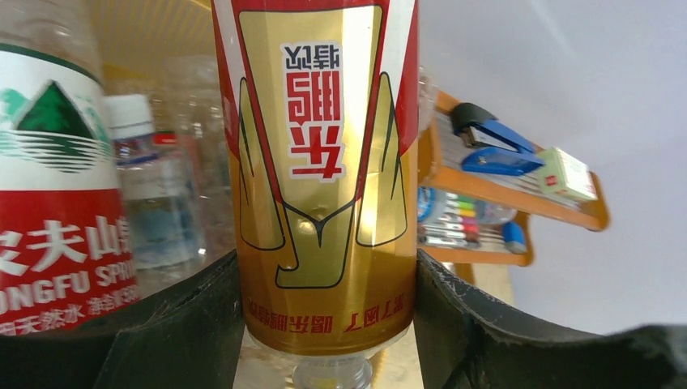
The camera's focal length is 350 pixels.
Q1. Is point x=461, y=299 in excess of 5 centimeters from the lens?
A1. Yes

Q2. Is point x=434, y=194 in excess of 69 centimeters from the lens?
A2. No

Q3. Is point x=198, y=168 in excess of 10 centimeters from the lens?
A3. Yes

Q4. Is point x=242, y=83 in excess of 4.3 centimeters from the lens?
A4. Yes

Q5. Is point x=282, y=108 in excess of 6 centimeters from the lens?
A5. Yes

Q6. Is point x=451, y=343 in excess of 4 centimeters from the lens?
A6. Yes

